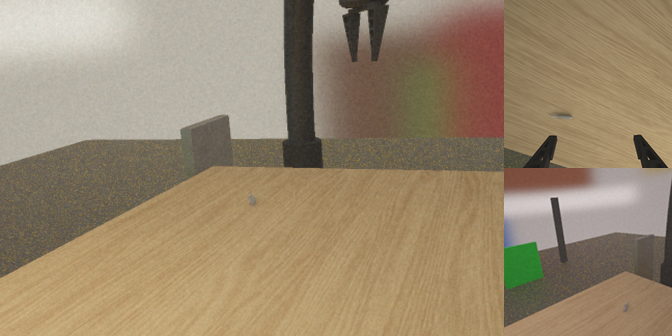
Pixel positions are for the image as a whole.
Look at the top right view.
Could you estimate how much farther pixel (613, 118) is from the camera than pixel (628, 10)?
Around 5.5 in

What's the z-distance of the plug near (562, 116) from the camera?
Around 16.1 in

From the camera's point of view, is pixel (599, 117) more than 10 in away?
Yes

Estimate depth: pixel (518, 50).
Around 12.9 in

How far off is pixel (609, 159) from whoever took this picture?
Around 20.6 in

